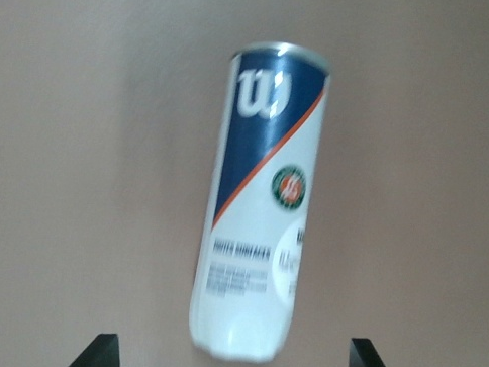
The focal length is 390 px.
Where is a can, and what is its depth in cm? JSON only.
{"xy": [278, 86], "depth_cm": 25.8}
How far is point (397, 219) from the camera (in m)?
0.360
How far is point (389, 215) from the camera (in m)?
0.358
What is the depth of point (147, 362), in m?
0.314
